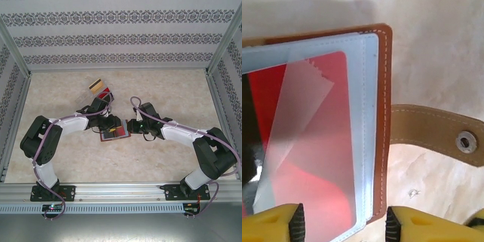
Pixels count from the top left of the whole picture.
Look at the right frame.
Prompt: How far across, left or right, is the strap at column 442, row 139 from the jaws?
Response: Right 4.4 cm

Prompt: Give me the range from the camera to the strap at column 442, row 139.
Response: Roughly 13.5 cm

